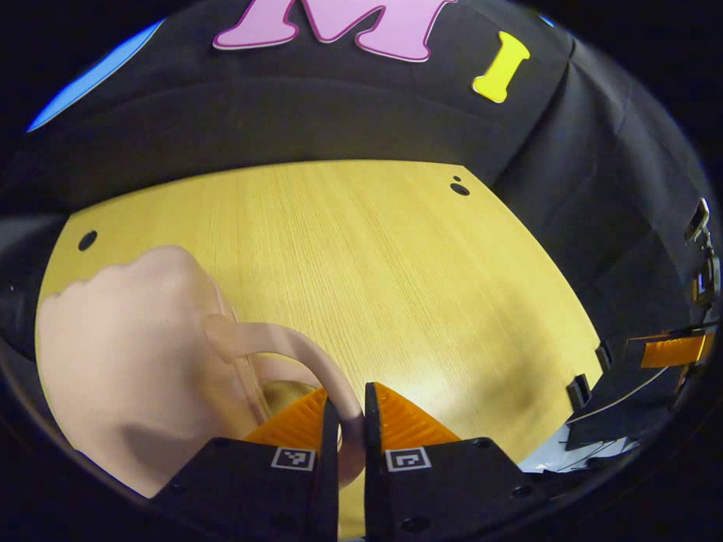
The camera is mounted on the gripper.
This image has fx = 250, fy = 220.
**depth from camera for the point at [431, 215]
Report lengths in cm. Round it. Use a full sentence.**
Measured from the camera, the point at [431, 215] is 47 cm away.

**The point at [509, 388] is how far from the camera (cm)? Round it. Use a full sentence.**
From where the picture was taken, the point at [509, 388] is about 28 cm away.

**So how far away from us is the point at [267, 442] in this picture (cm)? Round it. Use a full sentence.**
The camera is separated from the point at [267, 442] by 7 cm.

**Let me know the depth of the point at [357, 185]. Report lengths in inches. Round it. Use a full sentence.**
From the viewpoint of this photo, the point at [357, 185] is 19 in away.

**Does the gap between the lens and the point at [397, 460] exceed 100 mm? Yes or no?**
No.

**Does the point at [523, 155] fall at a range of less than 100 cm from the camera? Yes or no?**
Yes.

